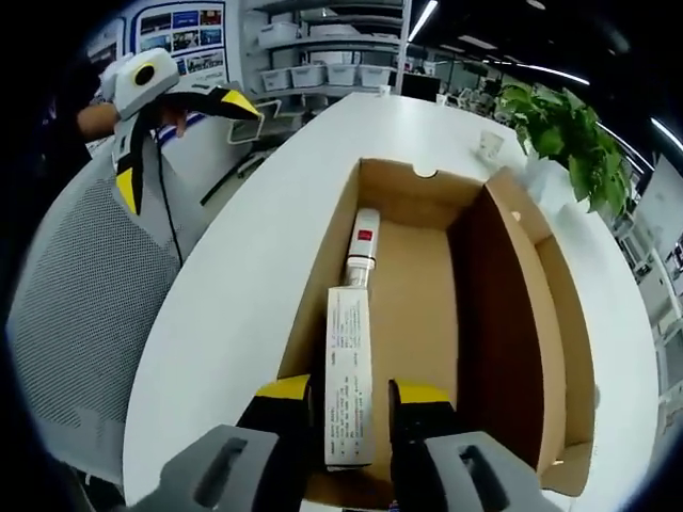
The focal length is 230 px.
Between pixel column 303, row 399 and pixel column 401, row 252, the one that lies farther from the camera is pixel column 401, row 252.
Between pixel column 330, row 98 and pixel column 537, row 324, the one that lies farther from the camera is pixel column 330, row 98.
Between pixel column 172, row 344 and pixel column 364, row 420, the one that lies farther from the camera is pixel column 172, row 344.
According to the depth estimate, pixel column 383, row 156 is 0.427 meters from the camera.
